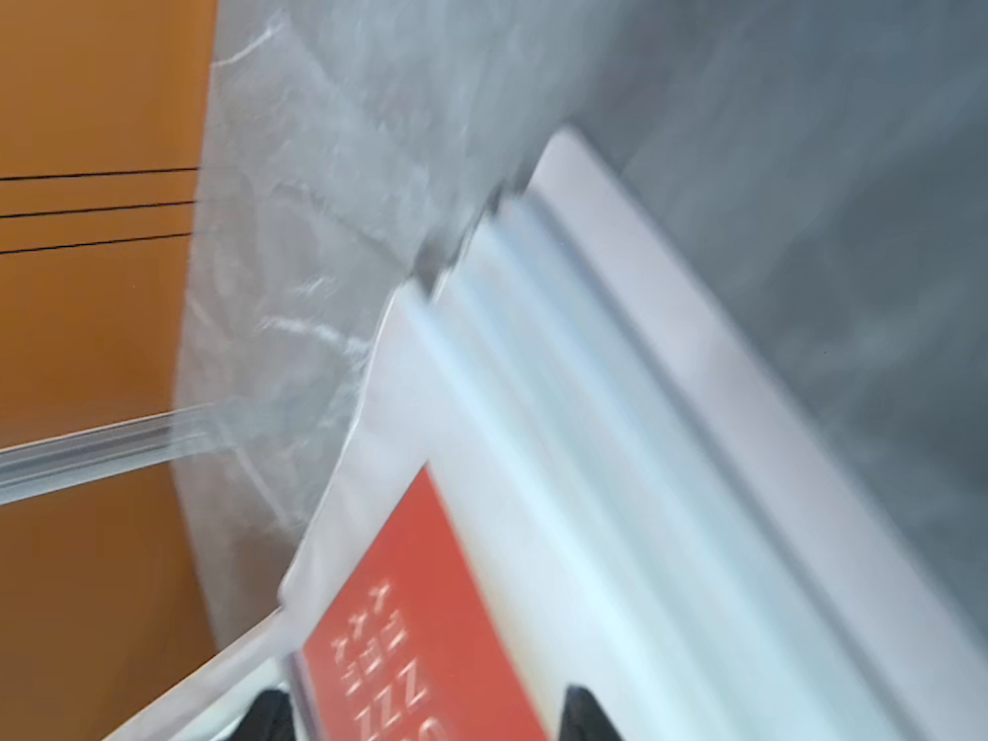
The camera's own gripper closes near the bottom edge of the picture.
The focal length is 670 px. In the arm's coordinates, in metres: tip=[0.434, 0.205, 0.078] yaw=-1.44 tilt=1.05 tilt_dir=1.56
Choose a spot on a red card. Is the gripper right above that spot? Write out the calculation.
Red card: at (434, 733)
Where the gripper would land: (725, 574)
Gap right in the picture ≈ -0.072 m
Gap up in the picture ≈ -0.095 m
Picture right, in the arm's axes = (cos(yaw), sin(yaw)) = (cos(-1.44), sin(-1.44)) = (0.130, -0.991)
Picture up, in the arm's axes = (-sin(yaw), cos(yaw)) = (0.991, 0.130)
Move = gap right × picture right + gap up × picture up = -0.072 × (0.130, -0.991) + (-0.095) × (0.991, 0.130) = (-0.104, 0.059) m
Target = tip + move = (0.434, 0.205) + (-0.104, 0.059) = (0.330, 0.264) m
Length of the move = √((-0.104)² + 0.059²) = 0.120 m
Lined up (within 0.02 m)? 0.120 ≥ 0.02, so no
